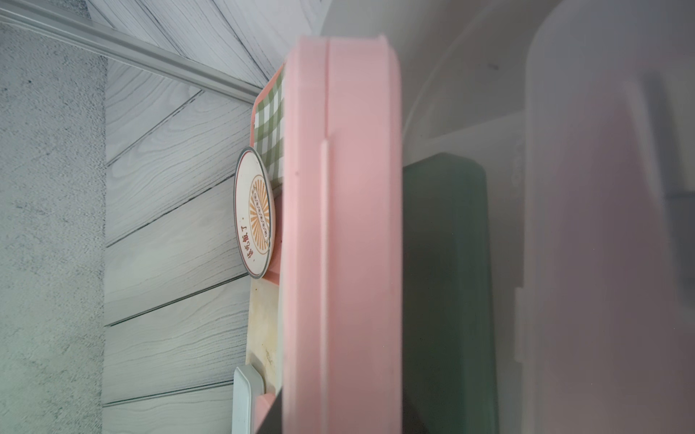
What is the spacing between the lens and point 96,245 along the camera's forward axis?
0.423 m

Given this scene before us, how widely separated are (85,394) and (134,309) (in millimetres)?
152

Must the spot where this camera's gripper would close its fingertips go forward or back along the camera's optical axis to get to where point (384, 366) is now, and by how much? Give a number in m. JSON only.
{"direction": "back", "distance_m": 0.043}

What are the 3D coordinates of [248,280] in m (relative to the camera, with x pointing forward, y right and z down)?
(0.538, -0.210, 0.113)

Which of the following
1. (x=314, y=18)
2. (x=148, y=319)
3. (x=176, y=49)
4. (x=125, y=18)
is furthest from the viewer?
(x=148, y=319)

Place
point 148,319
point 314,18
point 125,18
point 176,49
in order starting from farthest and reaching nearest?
point 148,319 → point 176,49 → point 125,18 → point 314,18

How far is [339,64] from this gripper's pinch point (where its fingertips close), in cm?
9.3

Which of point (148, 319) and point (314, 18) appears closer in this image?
point (314, 18)

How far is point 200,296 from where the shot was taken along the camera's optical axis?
492 millimetres

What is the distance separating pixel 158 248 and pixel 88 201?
4.83 inches

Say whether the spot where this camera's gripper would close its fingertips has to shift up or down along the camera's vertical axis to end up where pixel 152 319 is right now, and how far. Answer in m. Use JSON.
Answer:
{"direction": "down", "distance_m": 0.116}

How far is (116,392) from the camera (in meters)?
0.457

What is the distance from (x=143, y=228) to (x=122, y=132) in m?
0.158

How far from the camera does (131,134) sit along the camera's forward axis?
0.423m

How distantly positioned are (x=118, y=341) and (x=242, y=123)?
448 millimetres

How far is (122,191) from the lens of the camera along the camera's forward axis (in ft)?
1.410

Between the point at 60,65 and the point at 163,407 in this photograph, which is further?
the point at 163,407

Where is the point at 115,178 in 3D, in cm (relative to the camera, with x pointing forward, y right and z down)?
(42.4, -39.8, -7.7)

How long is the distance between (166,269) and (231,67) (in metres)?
0.375

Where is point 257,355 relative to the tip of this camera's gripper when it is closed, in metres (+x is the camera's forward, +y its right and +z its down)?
(0.326, -0.149, 0.159)

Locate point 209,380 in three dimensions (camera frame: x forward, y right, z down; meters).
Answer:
(0.524, -0.288, 0.311)

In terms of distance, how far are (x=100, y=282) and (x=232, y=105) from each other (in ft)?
1.258

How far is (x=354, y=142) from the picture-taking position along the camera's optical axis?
0.175 feet

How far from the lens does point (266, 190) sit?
1.138 ft

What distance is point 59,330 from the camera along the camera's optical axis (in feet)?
1.321

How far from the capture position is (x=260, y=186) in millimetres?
388
